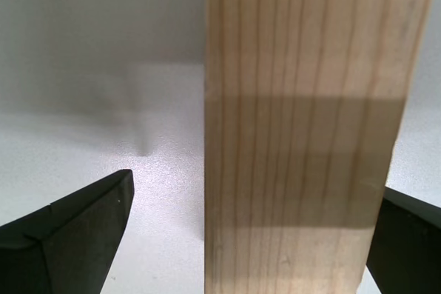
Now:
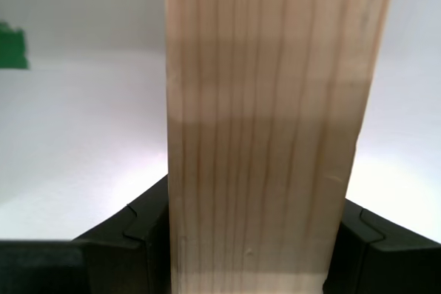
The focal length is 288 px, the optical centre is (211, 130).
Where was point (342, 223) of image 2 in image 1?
on the gripper
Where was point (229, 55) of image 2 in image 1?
moved
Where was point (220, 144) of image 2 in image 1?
moved
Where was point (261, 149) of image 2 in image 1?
moved
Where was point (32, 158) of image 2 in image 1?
out of view
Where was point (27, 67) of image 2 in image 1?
out of view
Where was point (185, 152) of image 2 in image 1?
moved
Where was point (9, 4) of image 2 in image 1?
out of view
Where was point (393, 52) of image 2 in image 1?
out of view
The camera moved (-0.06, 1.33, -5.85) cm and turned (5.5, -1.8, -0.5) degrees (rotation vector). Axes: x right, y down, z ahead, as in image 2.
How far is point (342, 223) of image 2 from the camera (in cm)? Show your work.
Match in image 1: it moves with the camera, so can't triangulate
Depth: about 6.5 cm
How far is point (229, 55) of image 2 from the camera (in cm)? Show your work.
Match in image 1: it moved, so can't triangulate
Depth: about 5.6 cm
